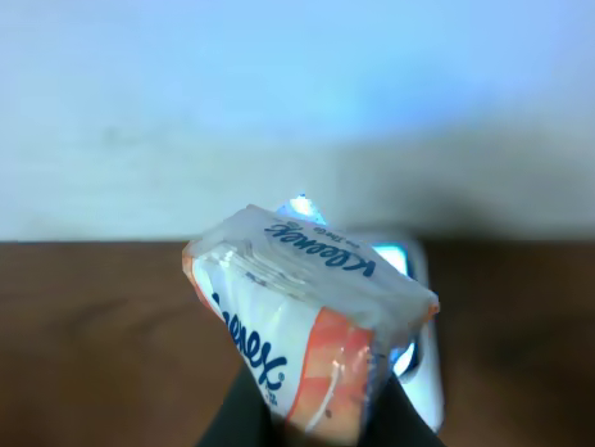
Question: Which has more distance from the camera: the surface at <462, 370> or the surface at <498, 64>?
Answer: the surface at <462, 370>

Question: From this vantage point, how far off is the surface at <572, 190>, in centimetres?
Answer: 31.2 cm

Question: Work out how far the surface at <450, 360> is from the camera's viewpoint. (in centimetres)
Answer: 31.5 cm

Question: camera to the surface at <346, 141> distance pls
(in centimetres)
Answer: 30.2 cm

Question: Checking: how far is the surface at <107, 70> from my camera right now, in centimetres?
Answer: 28.2 cm

